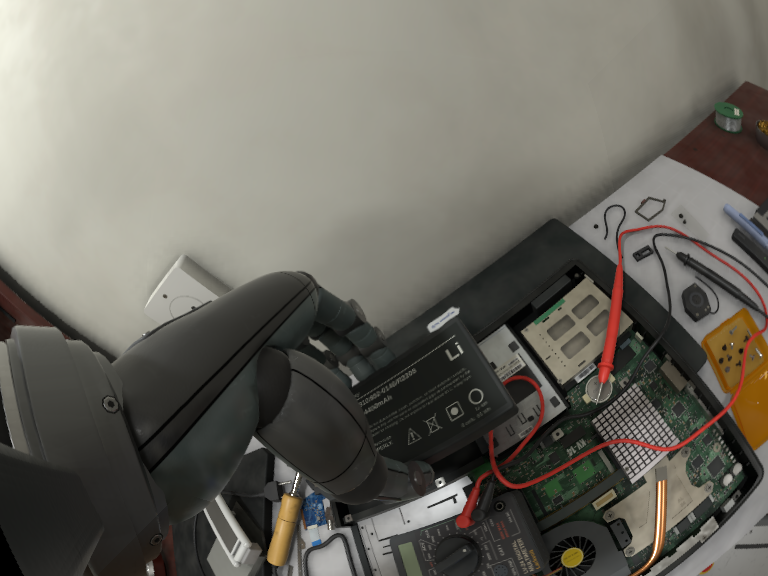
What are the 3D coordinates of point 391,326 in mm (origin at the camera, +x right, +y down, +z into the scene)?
(9, 48, 377)

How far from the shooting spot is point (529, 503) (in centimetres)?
16.7

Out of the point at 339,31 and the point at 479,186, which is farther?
the point at 479,186

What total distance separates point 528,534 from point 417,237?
0.275 meters

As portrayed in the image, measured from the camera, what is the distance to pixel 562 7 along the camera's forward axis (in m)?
0.160

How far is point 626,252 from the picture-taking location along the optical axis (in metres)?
0.243

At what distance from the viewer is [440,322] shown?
32.8 centimetres

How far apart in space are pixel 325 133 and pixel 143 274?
23.5 centimetres

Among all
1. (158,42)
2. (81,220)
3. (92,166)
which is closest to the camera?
(158,42)

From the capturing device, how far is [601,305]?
0.209 metres

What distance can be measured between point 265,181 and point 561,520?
1.156ft

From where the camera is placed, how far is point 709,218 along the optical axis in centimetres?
18.6

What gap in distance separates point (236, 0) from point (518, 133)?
10.66 inches

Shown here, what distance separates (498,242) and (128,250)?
0.402m

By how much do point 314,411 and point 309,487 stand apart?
305 mm

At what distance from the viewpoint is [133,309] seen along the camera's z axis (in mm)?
268

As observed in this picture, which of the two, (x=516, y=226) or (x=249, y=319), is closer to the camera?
(x=249, y=319)

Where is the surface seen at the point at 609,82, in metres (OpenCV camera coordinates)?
(0.252, -0.230, 0.214)

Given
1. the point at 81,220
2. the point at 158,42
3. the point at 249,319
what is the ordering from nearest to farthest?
the point at 249,319 < the point at 158,42 < the point at 81,220

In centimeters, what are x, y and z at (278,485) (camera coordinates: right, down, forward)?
(-13.4, 25.2, 31.2)

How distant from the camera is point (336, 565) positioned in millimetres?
219

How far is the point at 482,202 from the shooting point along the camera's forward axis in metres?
0.289

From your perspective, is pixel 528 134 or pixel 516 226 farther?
pixel 516 226
